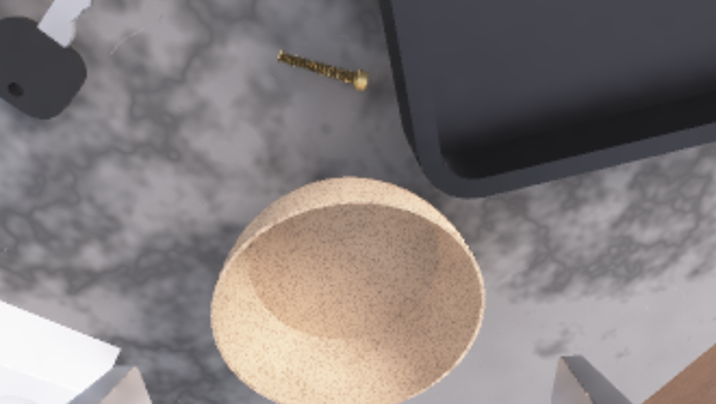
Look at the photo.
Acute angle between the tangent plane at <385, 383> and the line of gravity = 7 deg
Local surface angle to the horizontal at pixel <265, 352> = 77 deg
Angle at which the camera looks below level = 62 deg
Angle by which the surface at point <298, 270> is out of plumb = 90 deg
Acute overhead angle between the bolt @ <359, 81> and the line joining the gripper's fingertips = 20 deg
